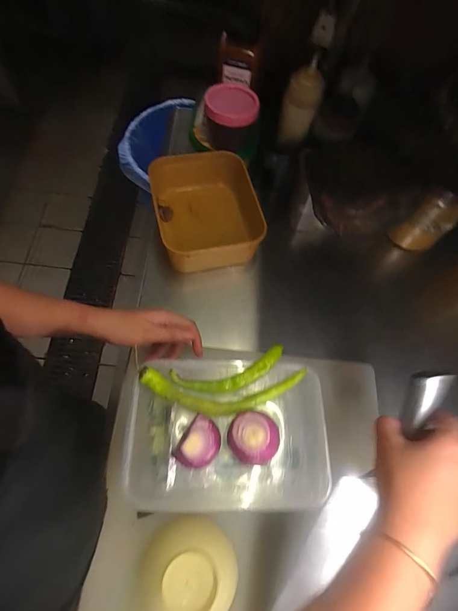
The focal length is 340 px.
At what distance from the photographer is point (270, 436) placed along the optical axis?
0.902 feet

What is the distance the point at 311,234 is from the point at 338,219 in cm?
10.1

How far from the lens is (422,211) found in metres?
0.546

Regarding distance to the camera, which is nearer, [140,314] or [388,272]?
[140,314]

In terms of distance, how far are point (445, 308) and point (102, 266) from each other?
146.9 cm

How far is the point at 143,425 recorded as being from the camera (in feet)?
1.132

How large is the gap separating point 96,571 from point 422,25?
0.978 metres

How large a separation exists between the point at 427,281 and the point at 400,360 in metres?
0.166

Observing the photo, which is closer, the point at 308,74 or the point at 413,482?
the point at 413,482

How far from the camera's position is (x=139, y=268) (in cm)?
162.9

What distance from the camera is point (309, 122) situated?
1.955 feet

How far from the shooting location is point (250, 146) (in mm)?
652

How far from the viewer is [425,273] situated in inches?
25.87

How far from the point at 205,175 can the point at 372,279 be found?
1.228ft

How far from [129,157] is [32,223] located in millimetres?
923

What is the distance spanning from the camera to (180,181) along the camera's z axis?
0.618 meters

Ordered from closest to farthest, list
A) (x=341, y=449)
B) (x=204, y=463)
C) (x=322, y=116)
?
(x=204, y=463) < (x=341, y=449) < (x=322, y=116)

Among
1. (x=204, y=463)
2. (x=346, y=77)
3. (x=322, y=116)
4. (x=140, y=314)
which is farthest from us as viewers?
(x=346, y=77)

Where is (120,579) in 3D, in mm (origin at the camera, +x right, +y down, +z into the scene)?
(-116, 293, 366)

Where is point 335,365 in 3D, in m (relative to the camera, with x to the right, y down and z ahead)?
(0.155, 0.087, 0.500)

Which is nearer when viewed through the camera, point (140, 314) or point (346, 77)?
point (140, 314)

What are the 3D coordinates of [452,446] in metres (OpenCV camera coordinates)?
(0.183, 0.116, 0.281)

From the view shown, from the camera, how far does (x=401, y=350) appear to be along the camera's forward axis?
693 millimetres
